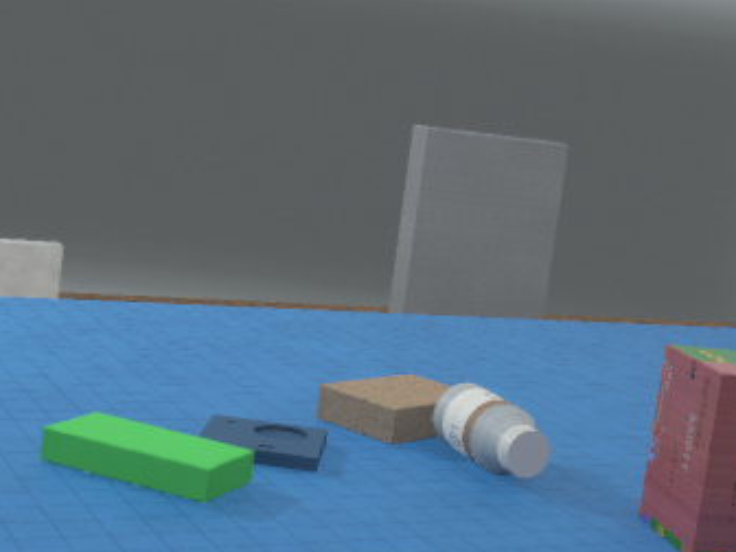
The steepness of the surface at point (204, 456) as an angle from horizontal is 1°.
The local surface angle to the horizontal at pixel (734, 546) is 90°.
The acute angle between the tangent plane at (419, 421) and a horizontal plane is 90°.
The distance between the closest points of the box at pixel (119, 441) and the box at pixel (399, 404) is 144 millimetres.
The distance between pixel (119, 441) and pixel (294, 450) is 112 millimetres.
